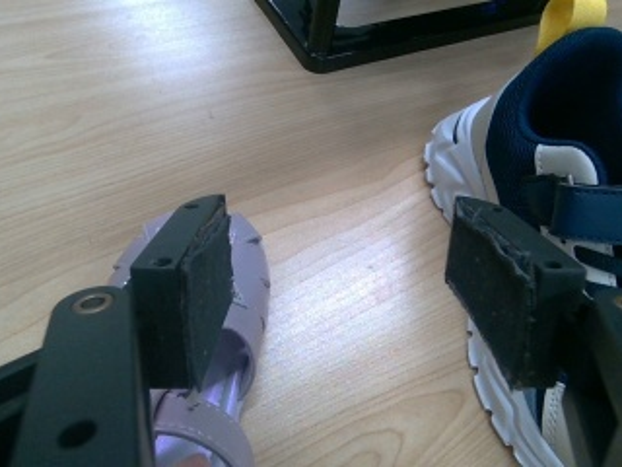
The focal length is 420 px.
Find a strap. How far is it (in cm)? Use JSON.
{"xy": [605, 215], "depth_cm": 15.0}
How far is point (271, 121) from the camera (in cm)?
27.2
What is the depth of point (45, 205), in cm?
21.9
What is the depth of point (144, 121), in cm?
25.7
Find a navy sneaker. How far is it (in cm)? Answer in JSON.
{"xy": [551, 150], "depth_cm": 17.0}
